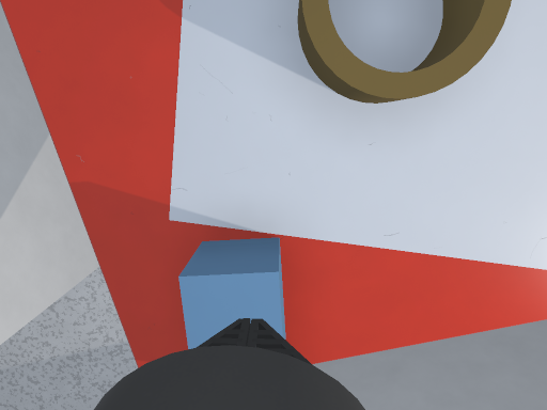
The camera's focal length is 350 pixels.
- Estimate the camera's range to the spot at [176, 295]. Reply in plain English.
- Looks like 10.4in.
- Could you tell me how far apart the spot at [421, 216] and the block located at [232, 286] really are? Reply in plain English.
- roughly 5.5in
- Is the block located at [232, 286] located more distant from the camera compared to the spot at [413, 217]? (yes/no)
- no
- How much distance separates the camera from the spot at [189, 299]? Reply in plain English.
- Roughly 7.9in from the viewpoint.
